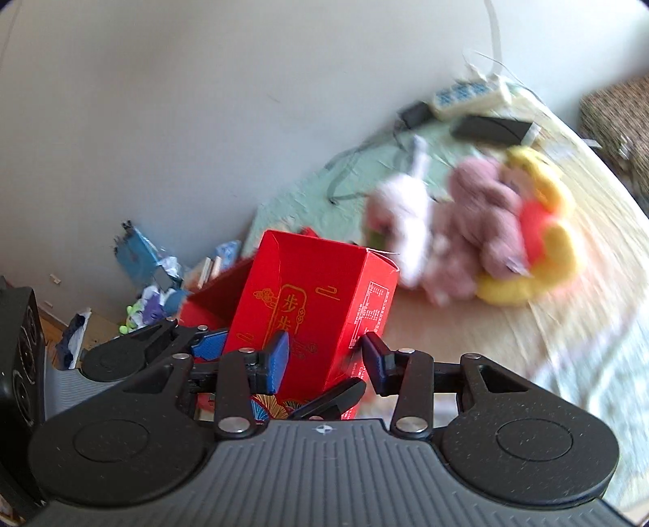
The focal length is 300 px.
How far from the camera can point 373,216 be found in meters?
0.334

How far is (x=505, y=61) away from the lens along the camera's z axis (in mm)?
486

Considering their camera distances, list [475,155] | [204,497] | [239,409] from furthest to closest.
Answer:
1. [475,155]
2. [239,409]
3. [204,497]

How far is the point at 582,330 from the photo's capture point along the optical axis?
21.2 cm

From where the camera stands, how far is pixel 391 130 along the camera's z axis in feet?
2.156

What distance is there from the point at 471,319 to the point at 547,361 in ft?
0.337

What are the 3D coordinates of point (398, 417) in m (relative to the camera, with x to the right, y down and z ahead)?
(0.016, 0.034, 0.060)

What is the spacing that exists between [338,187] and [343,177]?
0.031 meters

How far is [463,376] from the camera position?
7.6 centimetres

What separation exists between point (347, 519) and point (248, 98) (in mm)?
752

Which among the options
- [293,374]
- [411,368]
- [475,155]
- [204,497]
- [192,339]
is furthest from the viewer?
[475,155]

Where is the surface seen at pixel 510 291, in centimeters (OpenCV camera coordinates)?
(17.9, 2.7, 25.6)

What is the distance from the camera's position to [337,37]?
1.671 ft

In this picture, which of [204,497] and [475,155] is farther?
[475,155]

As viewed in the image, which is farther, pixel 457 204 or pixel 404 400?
pixel 457 204

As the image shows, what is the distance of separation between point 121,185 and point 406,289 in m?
0.931

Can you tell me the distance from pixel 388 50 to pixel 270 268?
0.610 meters

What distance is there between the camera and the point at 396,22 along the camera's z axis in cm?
47.2

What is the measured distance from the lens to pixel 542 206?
231 millimetres

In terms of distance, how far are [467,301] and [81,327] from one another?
1.463 meters

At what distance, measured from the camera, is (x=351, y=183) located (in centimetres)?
62.3

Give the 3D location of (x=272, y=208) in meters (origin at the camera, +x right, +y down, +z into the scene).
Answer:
(-0.145, -0.147, 0.800)

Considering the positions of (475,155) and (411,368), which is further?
(475,155)
